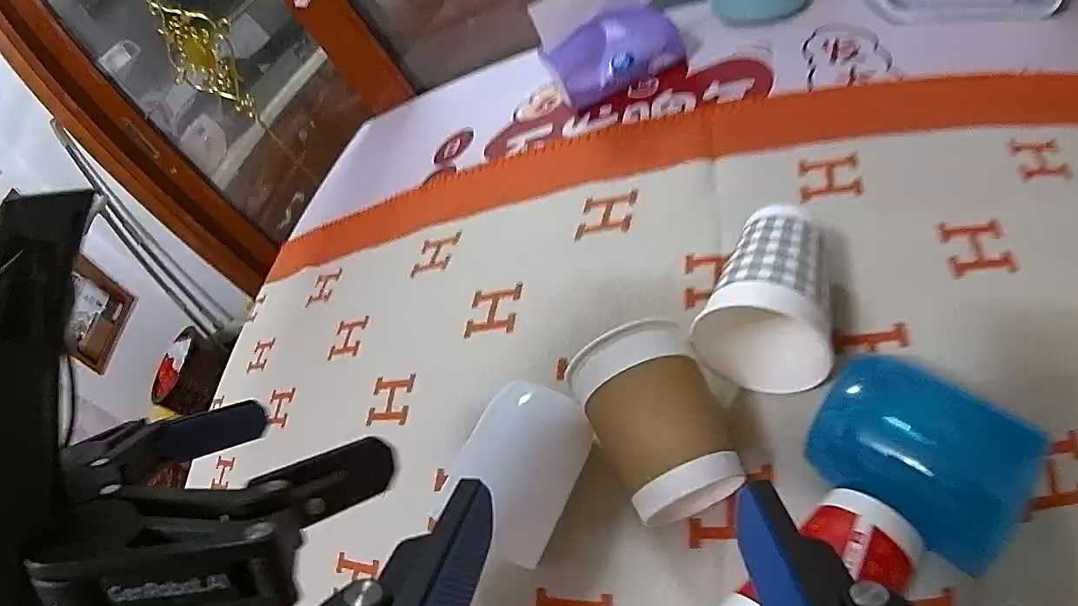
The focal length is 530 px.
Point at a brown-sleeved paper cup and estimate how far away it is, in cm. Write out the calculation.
Position in the image: (643, 394)
Edge pixels: (601, 448), (711, 393)
Apparent size = √((711 - 601)² + (448 - 393)²) = 123 px
Physical size ≈ 5.8 cm
Distance from the camera = focal length × physical size / apparent size = 530 × 5.8 / 123 = 25.0 cm
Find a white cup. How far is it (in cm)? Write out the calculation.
Position in the image: (532, 441)
Edge pixels: (463, 446), (568, 494)
Apparent size = √((568 - 463)² + (494 - 446)²) = 115 px
Physical size ≈ 6.2 cm
Distance from the camera = focal length × physical size / apparent size = 530 × 6.2 / 115 = 28.6 cm
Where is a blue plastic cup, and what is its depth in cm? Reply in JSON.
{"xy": [895, 433], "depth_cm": 19.8}
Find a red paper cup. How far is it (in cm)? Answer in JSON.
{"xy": [880, 547], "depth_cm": 17.6}
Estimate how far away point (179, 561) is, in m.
0.083
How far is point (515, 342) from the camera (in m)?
0.376
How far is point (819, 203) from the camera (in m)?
0.338
